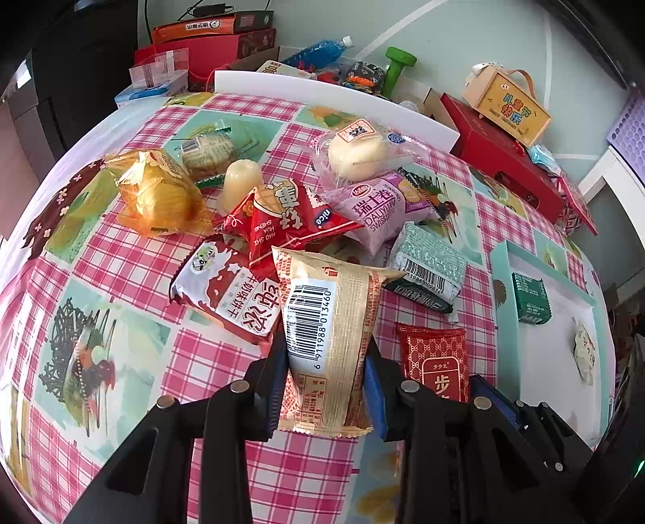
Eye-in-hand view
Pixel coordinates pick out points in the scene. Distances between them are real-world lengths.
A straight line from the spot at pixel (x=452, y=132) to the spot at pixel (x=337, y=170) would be 10 in long.
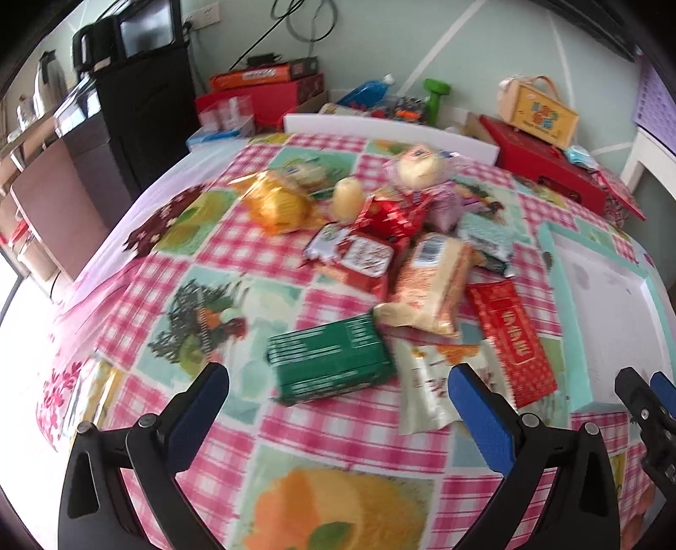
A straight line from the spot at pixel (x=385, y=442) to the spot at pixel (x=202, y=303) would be 7 in long.
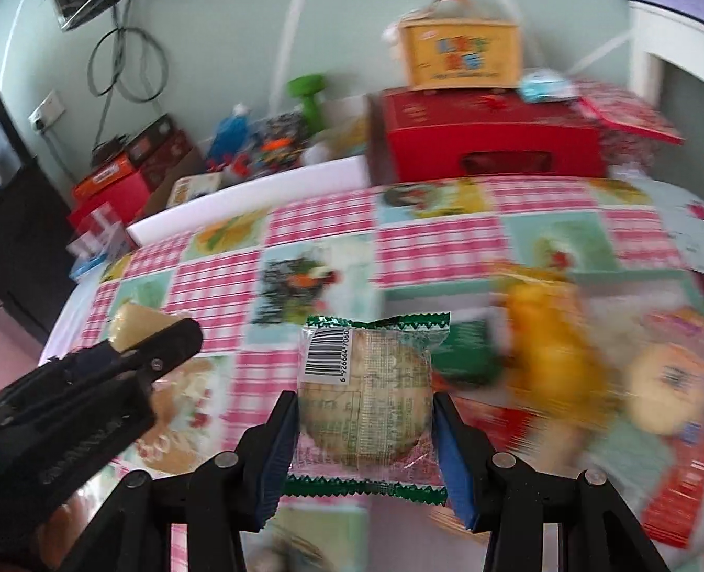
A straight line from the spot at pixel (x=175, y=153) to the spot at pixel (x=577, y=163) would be 31 in long.
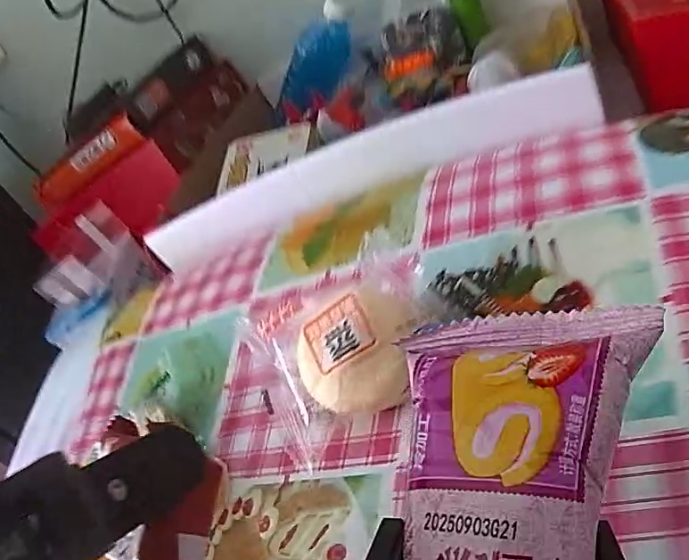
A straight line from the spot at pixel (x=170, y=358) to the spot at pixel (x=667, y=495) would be 13 in long.
